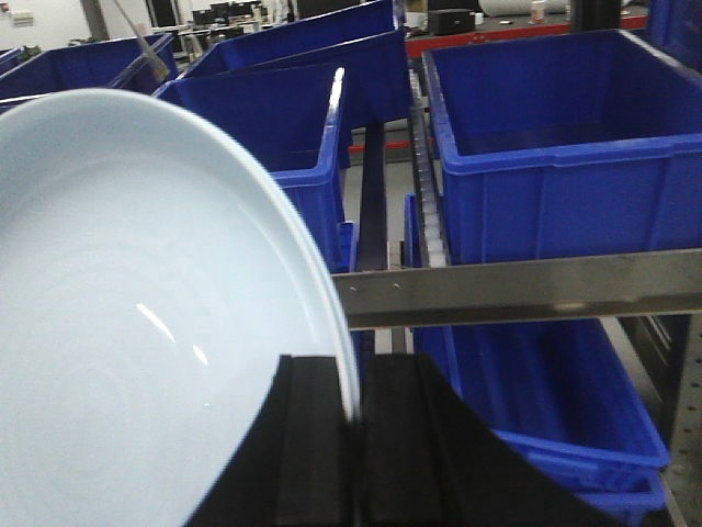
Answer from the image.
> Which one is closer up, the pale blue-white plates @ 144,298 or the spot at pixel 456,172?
pale blue-white plates @ 144,298
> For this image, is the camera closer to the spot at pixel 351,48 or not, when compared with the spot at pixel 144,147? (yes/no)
no
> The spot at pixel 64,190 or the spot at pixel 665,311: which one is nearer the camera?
spot at pixel 64,190
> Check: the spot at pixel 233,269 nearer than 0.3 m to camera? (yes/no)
yes
